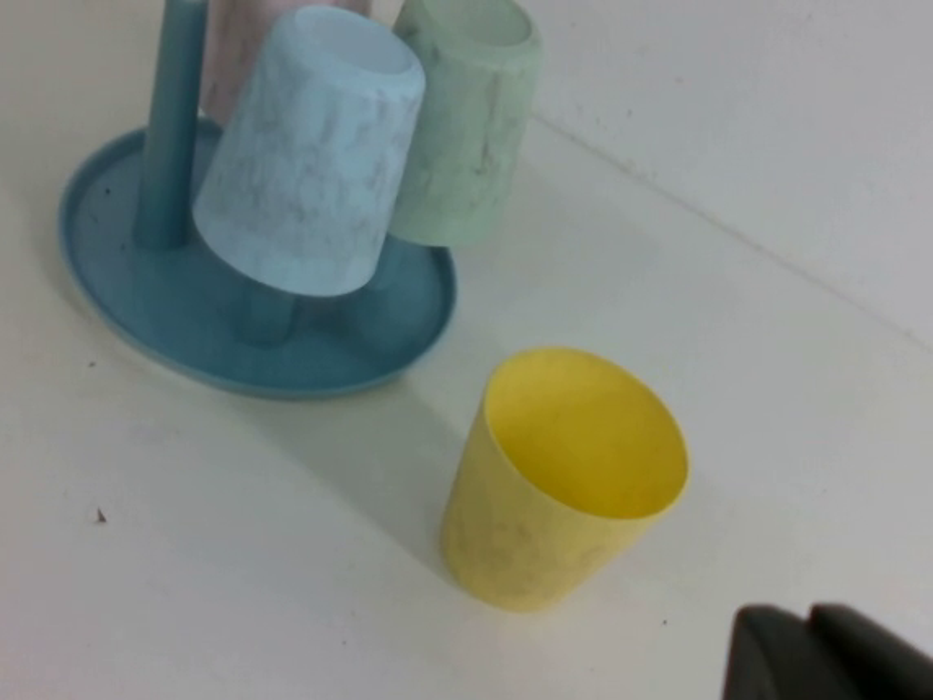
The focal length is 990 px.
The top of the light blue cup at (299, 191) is fifteen centimetres above the work surface.
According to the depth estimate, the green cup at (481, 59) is thirty-eight centimetres from the camera.
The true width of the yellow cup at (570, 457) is seven centimetres.
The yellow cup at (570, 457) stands nine centimetres high.
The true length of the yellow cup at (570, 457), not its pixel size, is ten centimetres.
